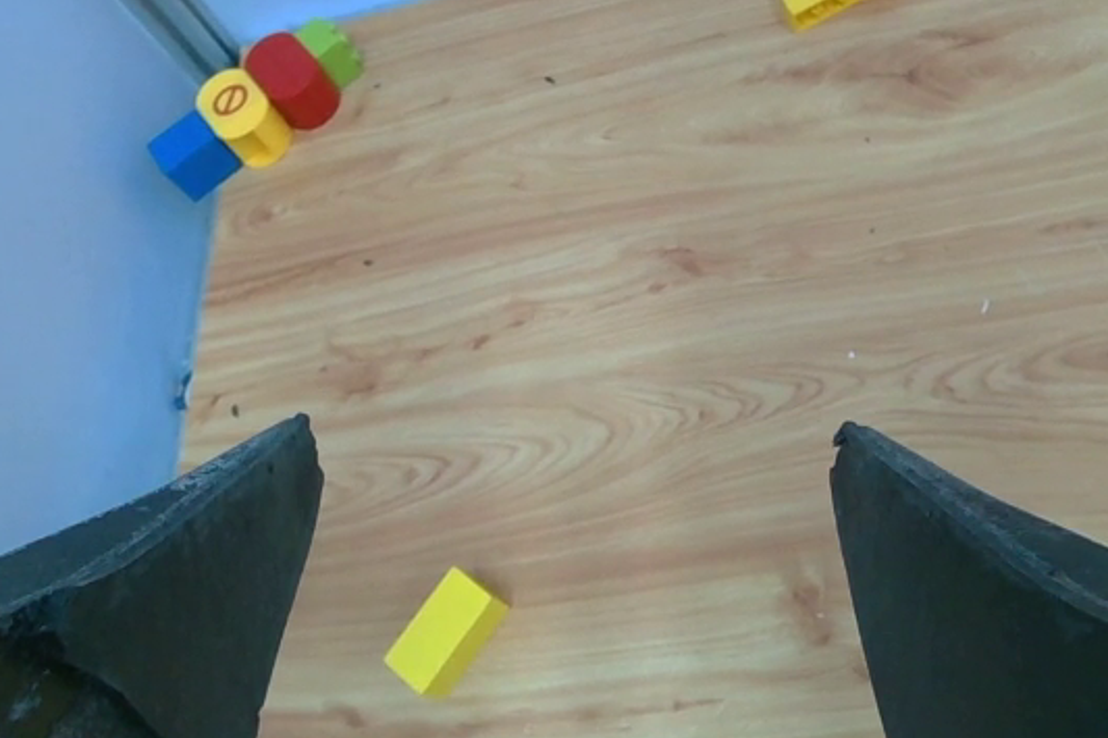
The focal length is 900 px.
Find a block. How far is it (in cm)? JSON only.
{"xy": [435, 649], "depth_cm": 38.4}
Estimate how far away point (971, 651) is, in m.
0.10
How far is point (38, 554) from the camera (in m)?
0.09
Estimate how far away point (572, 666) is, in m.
0.39
